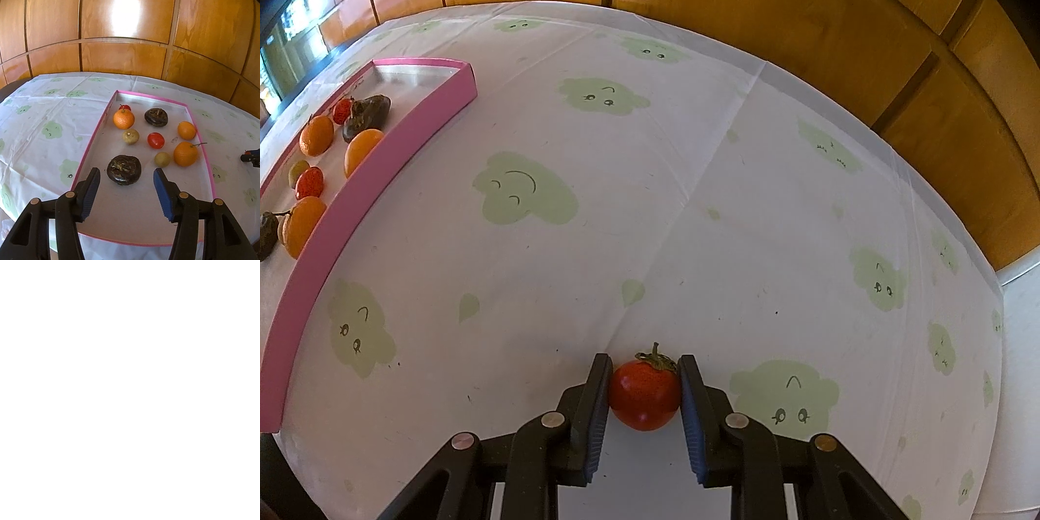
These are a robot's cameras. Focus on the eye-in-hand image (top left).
The physical width of the red fruit seen at (155,140) comes out to 2.7 cm.
The camera sees the pink-rimmed tray seen at (202,150) at a depth of 19.1 cm.
A string stretched from the red fruit seen at (155,140) to the pink-rimmed tray seen at (202,150) would measure 8.9 cm.
